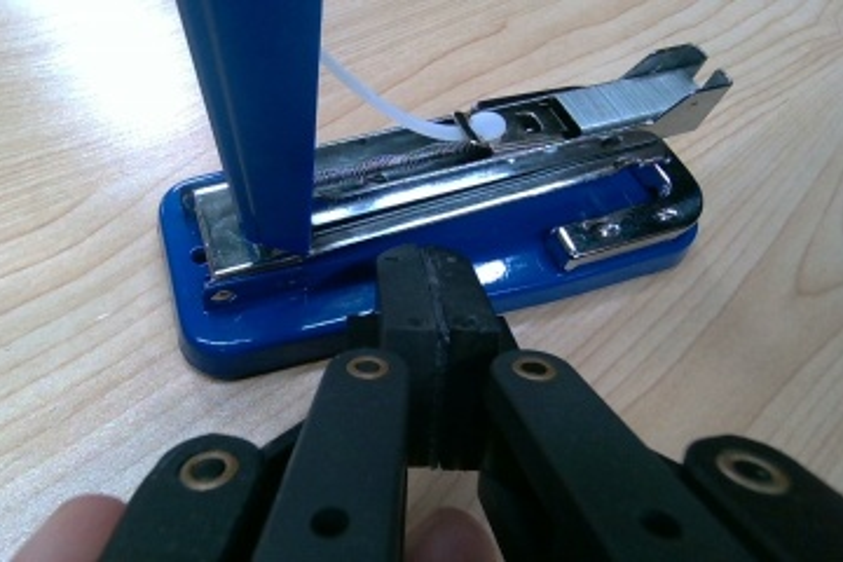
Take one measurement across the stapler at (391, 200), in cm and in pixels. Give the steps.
True size ≈ 12.4 cm
Edges: (186, 182), (697, 227)
Size in the image = √((697 - 186)² + (227 - 182)²) = 513 px
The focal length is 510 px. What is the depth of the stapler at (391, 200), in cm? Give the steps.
Distance from the camera = focal length · true size / size in the image = 510 · 12.4 / 513 = 12.3 cm
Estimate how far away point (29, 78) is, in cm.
14.9
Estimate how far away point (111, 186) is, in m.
0.131
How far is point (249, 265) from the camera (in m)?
0.100
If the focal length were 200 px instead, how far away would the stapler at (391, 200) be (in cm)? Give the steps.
Distance from the camera = focal length · true size / size in the image = 200 · 12.4 / 513 = 4.8 cm
